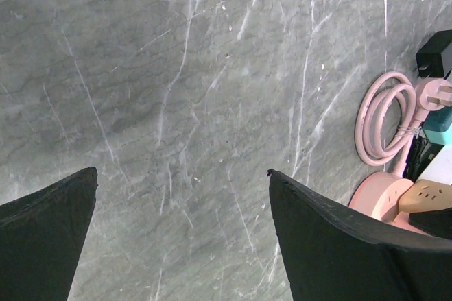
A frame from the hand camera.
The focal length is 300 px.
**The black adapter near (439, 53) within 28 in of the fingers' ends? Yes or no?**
yes

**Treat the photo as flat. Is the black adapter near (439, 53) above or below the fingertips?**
above

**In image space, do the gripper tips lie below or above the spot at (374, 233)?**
above

